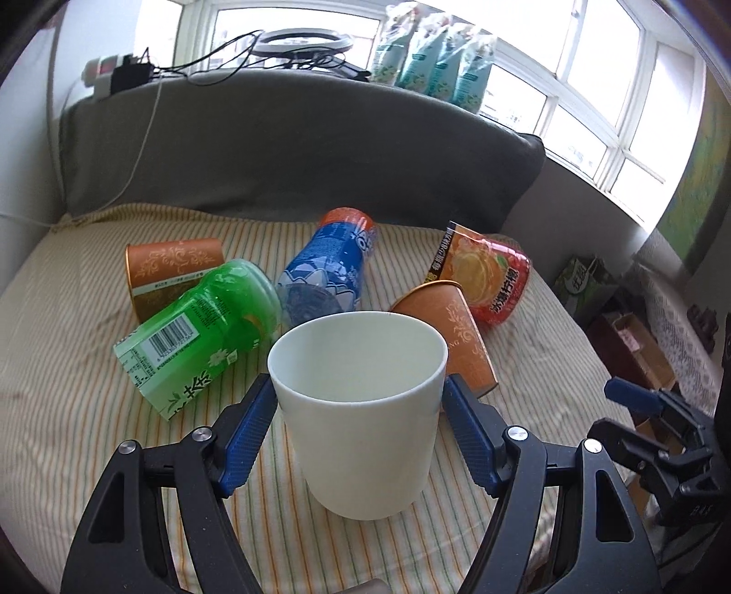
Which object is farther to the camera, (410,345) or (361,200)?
(361,200)

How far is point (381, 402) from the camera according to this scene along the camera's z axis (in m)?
0.083

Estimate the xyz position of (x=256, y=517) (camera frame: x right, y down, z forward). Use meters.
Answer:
(-0.062, 0.128, 0.124)

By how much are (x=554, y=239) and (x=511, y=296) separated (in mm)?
448

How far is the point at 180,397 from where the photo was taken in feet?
0.468

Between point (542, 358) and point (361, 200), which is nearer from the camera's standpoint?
point (542, 358)

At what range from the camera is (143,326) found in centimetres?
13.7

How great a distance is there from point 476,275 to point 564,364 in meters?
0.166

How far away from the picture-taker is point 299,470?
154mm

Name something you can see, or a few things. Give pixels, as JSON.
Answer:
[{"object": "power strip", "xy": [114, 76]}, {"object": "ring light", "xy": [297, 44]}]

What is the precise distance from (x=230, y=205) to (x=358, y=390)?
0.336 metres

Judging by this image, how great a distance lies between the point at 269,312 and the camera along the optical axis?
18.5 centimetres

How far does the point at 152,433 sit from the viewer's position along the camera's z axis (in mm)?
140

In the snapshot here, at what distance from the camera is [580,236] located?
533mm

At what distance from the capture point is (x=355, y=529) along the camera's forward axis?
13.2 centimetres

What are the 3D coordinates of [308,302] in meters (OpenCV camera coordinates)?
(-0.037, -0.001, 0.200)

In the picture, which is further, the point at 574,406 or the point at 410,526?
the point at 574,406

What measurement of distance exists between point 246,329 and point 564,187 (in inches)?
24.18
